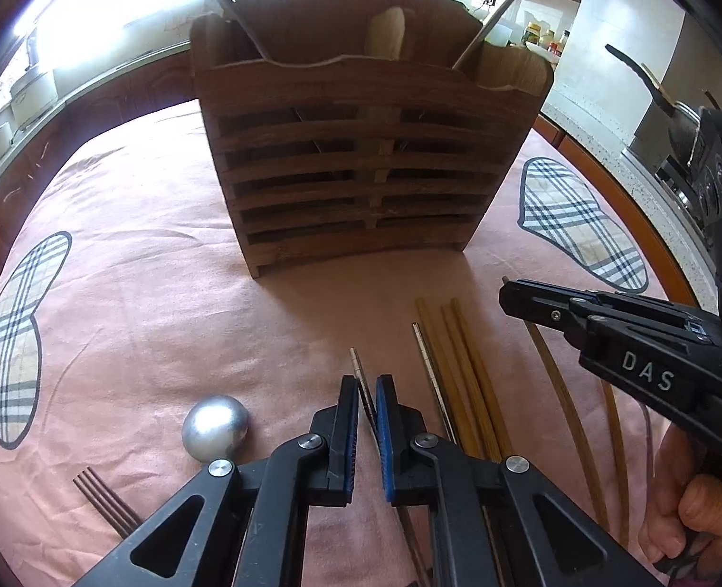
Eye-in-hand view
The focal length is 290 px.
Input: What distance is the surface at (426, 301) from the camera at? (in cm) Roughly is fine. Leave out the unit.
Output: 16
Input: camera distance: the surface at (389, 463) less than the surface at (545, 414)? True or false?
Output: True.
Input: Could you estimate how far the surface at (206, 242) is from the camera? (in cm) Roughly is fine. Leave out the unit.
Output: 17
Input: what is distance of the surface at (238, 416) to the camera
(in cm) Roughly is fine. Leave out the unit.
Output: 11
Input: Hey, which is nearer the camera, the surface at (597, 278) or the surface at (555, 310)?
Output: surface at (555, 310)
